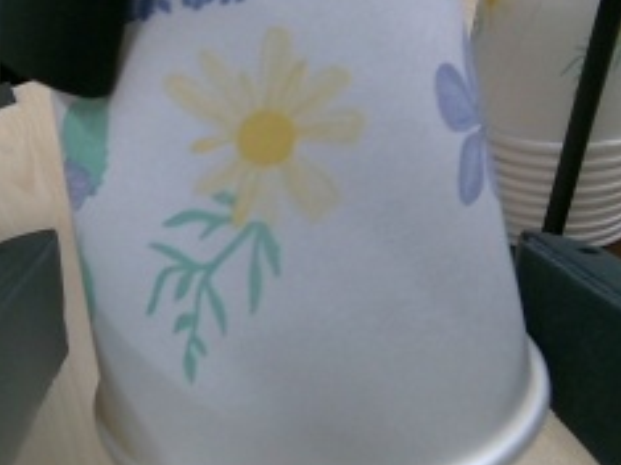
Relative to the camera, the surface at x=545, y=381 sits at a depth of 81 mm.
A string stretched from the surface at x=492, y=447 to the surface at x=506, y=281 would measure 22 mm.
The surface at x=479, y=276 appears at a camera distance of 81 mm.
